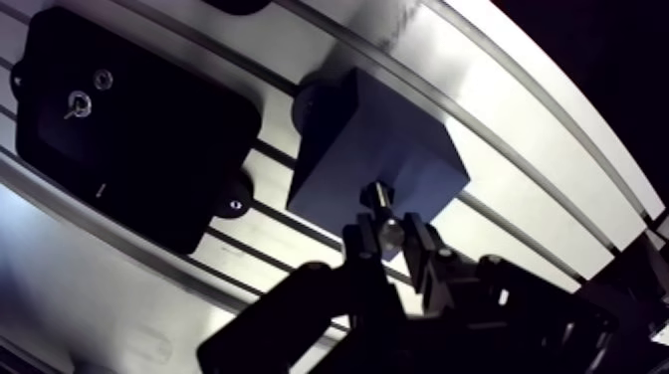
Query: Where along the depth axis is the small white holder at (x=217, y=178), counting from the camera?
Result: I can't spot any small white holder.
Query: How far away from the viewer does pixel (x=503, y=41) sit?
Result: approx. 21.3 cm
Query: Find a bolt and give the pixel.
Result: (x=376, y=197)
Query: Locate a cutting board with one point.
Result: The camera can't see the cutting board from here.
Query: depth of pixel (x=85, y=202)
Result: approx. 29.7 cm
